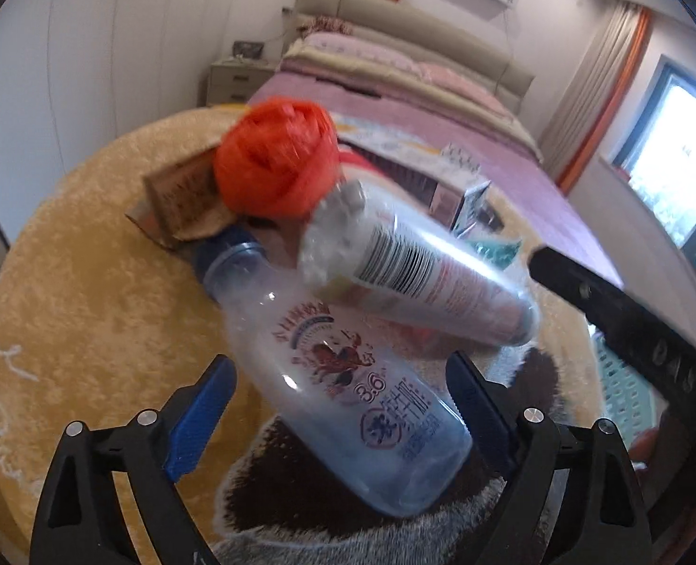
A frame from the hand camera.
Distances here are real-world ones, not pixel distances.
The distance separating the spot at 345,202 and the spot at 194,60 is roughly 196.8 cm.
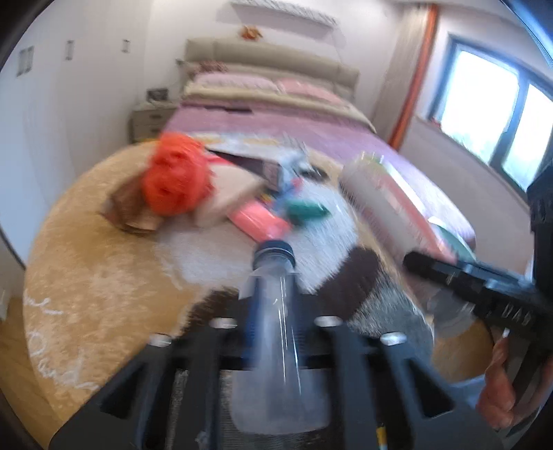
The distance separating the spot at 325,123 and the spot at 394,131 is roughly 110.9 cm.
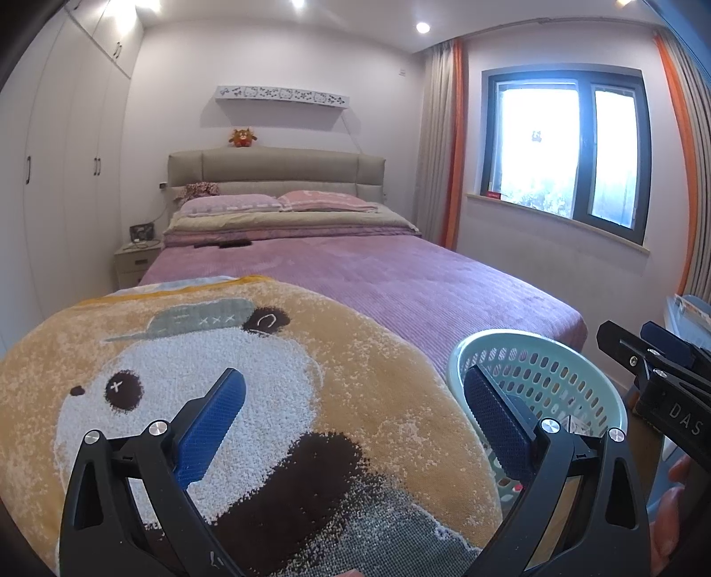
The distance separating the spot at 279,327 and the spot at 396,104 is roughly 280.0 cm.
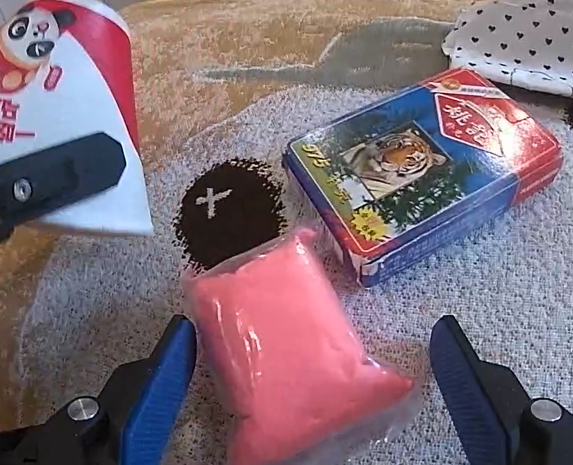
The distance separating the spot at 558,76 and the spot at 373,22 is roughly 10.5 cm.
